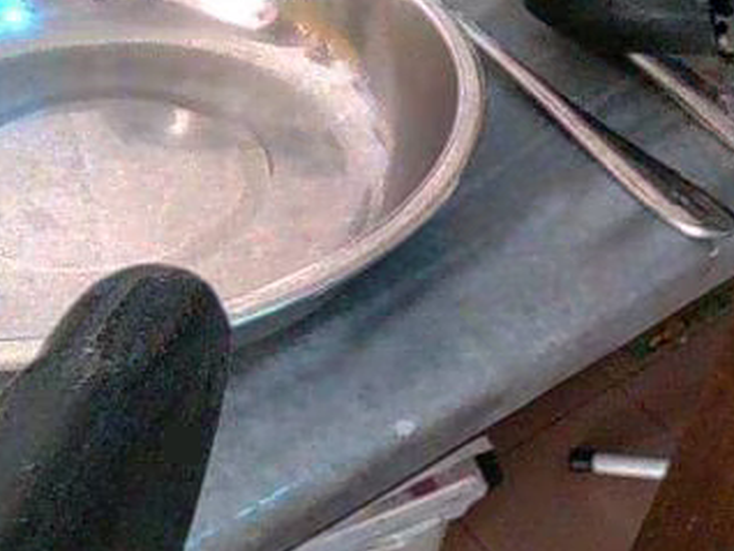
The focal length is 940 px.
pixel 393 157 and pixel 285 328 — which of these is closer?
pixel 285 328

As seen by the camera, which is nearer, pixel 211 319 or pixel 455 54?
pixel 211 319

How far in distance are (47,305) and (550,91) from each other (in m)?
0.133

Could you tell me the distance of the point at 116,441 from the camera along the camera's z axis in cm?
7.3

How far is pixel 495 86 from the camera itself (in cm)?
24.9

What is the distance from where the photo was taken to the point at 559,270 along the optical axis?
20.0cm

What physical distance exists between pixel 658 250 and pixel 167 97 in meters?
0.125

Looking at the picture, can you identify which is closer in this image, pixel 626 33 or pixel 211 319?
pixel 211 319

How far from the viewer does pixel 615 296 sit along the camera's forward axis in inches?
7.75

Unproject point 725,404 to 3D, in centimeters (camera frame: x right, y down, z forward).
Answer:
(21.5, 7.7, 53.9)

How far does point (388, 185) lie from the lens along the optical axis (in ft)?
0.690

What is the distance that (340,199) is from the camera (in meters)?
0.212

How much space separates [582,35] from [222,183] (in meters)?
0.112

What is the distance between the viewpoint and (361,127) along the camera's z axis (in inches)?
8.90

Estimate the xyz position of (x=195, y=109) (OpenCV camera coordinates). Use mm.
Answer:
(-42, -41, 234)

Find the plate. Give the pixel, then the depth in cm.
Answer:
(68, 164), 22.0 cm

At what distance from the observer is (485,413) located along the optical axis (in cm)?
18.4

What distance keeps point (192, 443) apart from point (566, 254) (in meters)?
0.128
